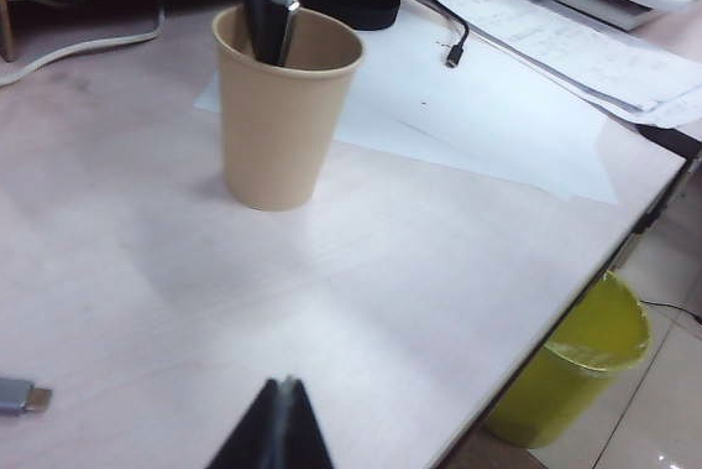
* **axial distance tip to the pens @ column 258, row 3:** 0.19 m
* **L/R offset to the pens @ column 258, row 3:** left: 0.03 m
